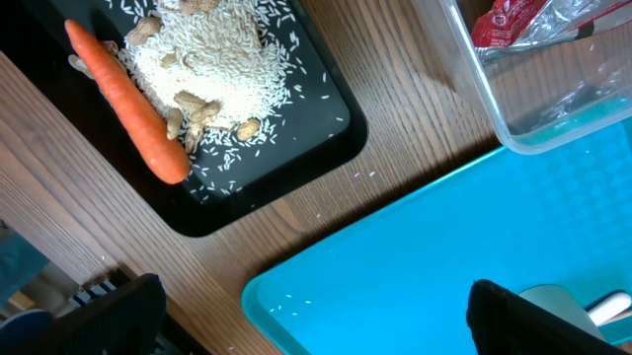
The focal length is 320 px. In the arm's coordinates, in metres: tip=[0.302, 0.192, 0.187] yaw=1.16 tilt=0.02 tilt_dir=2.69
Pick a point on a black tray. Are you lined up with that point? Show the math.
Black tray: at (319, 141)
Spot straight below the gripper: (316, 120)
Offset right in the image ≈ 0.003 m
Offset up in the image ≈ -0.018 m
Image right, in the arm's axes = (cos(yaw), sin(yaw)) = (cos(1.16), sin(1.16)) = (0.399, 0.917)
Image up, in the arm's axes = (-sin(yaw), cos(yaw)) = (-0.917, 0.399)
Move = offset right * image right + offset up * image up = 0.003 * (0.399, 0.917) + (-0.018) * (-0.917, 0.399) = (0.018, -0.004) m
New position = tip + move = (0.302, 0.192) + (0.018, -0.004) = (0.320, 0.188) m
Length of the move = sqrt(0.018^2 + (-0.004)^2) = 0.018 m
Lined up (within 0.02 m)? 0.018 < 0.02, so yes
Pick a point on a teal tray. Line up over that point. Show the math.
Teal tray: at (518, 222)
Spot straight below the gripper: (316, 120)
Offset right in the image ≈ 0.199 m
Offset up in the image ≈ -0.098 m
Image right, in the arm's axes = (cos(yaw), sin(yaw)) = (cos(1.16), sin(1.16)) = (0.399, 0.917)
Image up, in the arm's axes = (-sin(yaw), cos(yaw)) = (-0.917, 0.399)
Move = offset right * image right + offset up * image up = 0.199 * (0.399, 0.917) + (-0.098) * (-0.917, 0.399) = (0.169, 0.143) m
New position = tip + move = (0.302, 0.192) + (0.169, 0.143) = (0.471, 0.335) m
Length of the move = sqrt(0.169^2 + 0.143^2) = 0.221 m
Lined up before the move (within 0.02 m)? 0.221 >= 0.02, so no
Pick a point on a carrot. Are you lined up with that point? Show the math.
Carrot: at (161, 151)
Spot straight below the gripper: (316, 120)
Offset right in the image ≈ -0.123 m
Offset up in the image ≈ -0.020 m
Image right, in the arm's axes = (cos(yaw), sin(yaw)) = (cos(1.16), sin(1.16)) = (0.399, 0.917)
Image up, in the arm's axes = (-sin(yaw), cos(yaw)) = (-0.917, 0.399)
Move = offset right * image right + offset up * image up = -0.123 * (0.399, 0.917) + (-0.020) * (-0.917, 0.399) = (-0.031, -0.121) m
New position = tip + move = (0.302, 0.192) + (-0.031, -0.121) = (0.271, 0.071) m
Length of the move = sqrt((-0.031)^2 + (-0.121)^2) = 0.125 m
Lined up (within 0.02 m)? 0.125 >= 0.02, so no
